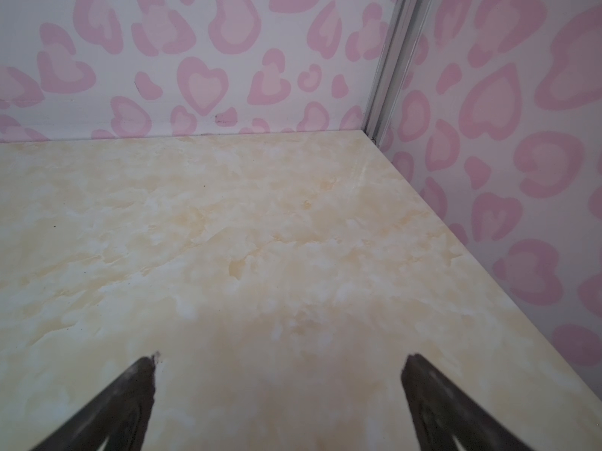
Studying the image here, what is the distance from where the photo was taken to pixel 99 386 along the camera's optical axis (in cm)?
15.0

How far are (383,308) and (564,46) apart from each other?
0.271 meters

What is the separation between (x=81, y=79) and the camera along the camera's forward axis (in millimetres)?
320

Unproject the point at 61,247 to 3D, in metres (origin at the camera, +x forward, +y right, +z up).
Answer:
(0.213, -0.220, -0.019)

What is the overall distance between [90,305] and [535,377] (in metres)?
0.339

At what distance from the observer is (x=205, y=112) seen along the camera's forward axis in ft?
1.293

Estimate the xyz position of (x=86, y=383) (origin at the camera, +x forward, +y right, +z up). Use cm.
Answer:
(15.0, -13.8, -9.5)

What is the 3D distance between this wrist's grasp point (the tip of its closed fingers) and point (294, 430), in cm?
9.0

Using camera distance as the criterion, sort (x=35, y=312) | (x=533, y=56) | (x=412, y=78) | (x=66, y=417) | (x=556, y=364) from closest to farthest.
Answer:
(x=66, y=417)
(x=35, y=312)
(x=556, y=364)
(x=533, y=56)
(x=412, y=78)

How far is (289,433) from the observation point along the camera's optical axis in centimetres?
15.3

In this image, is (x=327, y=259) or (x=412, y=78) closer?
(x=327, y=259)

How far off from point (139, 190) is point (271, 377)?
24.1 centimetres

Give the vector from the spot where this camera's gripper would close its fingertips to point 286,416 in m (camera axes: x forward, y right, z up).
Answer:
(0.064, 0.000, -0.061)

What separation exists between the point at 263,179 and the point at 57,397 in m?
0.260

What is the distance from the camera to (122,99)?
0.348 metres

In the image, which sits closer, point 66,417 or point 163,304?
point 66,417

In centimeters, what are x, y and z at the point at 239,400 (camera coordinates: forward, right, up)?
(15.9, -4.0, -10.5)

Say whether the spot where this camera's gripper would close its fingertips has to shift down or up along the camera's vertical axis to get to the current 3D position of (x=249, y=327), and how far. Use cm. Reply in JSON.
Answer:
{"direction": "down", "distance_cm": 2.3}

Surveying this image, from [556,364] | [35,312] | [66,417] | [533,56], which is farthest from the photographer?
[533,56]

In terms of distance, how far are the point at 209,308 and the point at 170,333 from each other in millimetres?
32

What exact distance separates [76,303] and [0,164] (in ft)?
0.813

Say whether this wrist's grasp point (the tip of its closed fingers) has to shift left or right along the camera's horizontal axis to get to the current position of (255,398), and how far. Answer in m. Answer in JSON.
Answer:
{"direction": "left", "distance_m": 0.020}

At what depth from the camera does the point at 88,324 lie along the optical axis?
174mm

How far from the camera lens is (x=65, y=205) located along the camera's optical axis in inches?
9.73

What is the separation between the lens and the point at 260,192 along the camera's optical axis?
30.4 centimetres

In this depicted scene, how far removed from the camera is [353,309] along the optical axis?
0.216 meters
